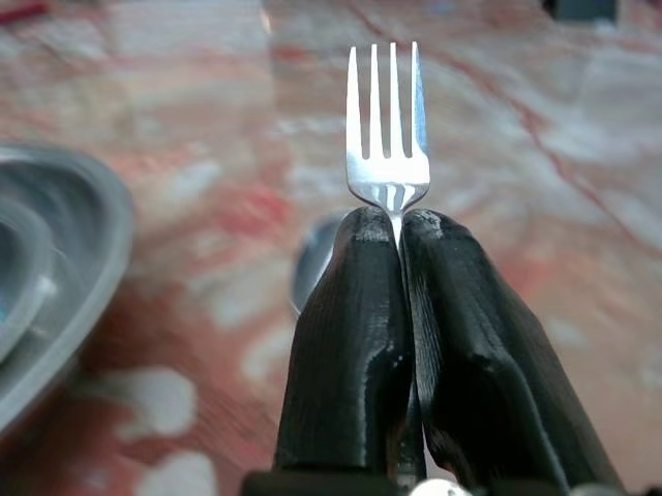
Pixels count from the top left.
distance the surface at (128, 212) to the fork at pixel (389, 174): 9.6 cm
